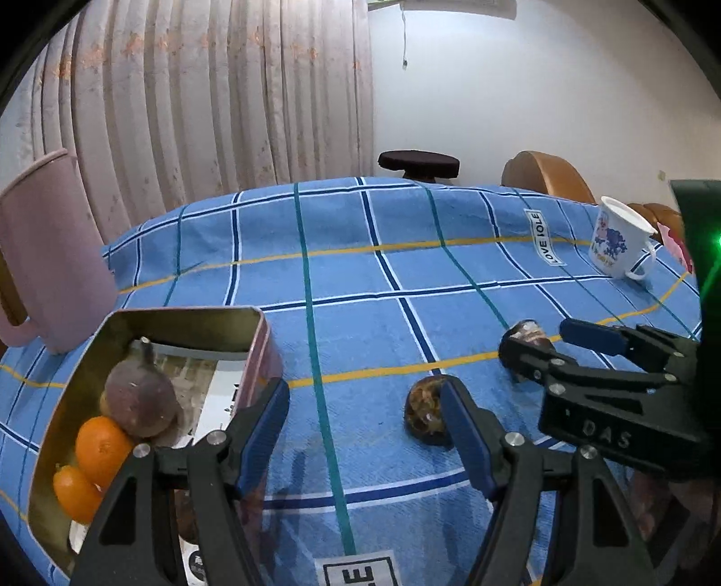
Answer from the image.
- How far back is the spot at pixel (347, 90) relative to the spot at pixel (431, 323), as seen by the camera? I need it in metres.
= 1.351
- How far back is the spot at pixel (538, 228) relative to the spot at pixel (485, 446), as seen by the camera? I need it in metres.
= 0.243
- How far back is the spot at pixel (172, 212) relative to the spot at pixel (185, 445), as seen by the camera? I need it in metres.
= 0.167
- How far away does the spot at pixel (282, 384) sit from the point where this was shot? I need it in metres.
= 0.109
